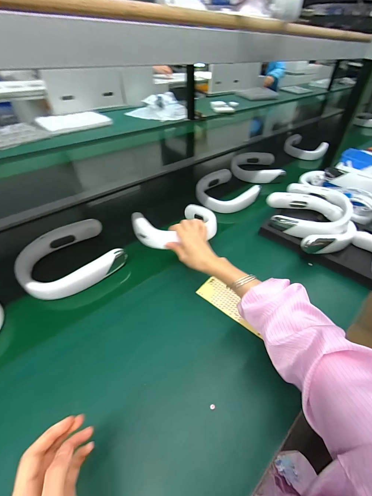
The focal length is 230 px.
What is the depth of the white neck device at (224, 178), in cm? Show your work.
Endpoints: (195, 191), (260, 191)
True size ≈ 23.0 cm
Size in pixels = 260 - 195 = 65 px
Distance from the camera = focal length · true size / size in pixels = 230 · 23.0 / 65 = 81.4 cm
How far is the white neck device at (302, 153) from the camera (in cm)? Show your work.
Endpoints: (284, 142), (325, 154)
True size ≈ 21.6 cm
Size in pixels = √((325 - 284)² + (154 - 142)²) = 43 px
Distance from the camera = focal length · true size / size in pixels = 230 · 21.6 / 43 = 115.5 cm
